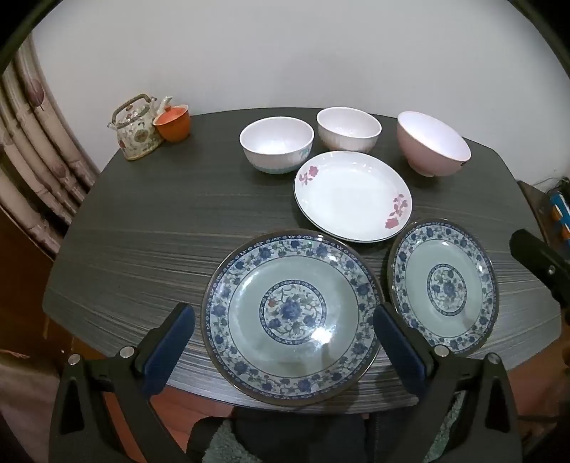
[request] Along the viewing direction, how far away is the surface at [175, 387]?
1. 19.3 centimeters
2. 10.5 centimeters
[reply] 1
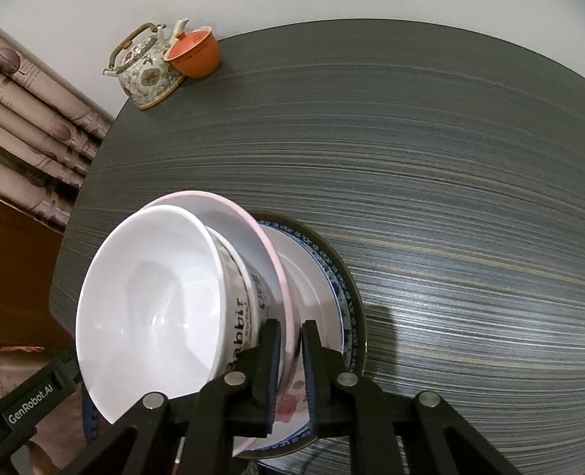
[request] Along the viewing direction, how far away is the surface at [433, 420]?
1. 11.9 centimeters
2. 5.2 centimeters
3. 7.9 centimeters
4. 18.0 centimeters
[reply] 2
